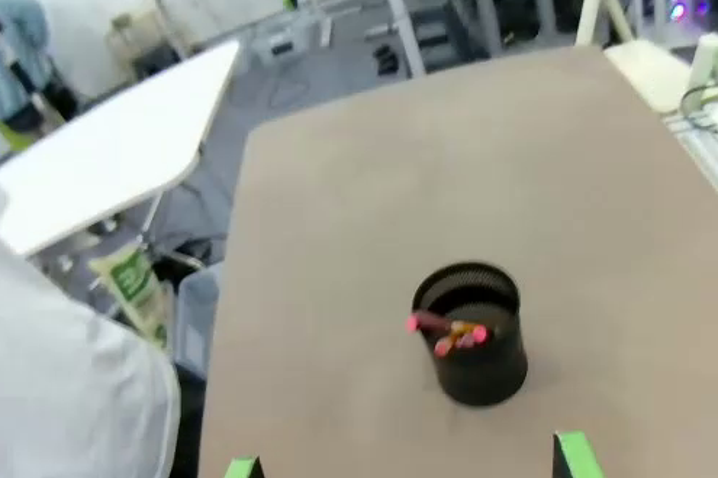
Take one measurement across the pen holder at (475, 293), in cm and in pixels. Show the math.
True size ~ 12.1 cm
Edges: (453, 266), (499, 402)
Apparent size = sqrt((499 - 453)**2 + (402 - 266)**2) = 144 px
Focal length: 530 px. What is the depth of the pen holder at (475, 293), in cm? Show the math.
Distance from the camera = focal length * true size / apparent size = 530 * 12.1 / 144 = 44.5 cm
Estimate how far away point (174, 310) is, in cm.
179.2
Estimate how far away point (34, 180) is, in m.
1.10
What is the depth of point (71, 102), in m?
2.89
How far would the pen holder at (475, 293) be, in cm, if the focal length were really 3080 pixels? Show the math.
Distance from the camera = focal length * true size / apparent size = 3080 * 12.1 / 144 = 258.8 cm
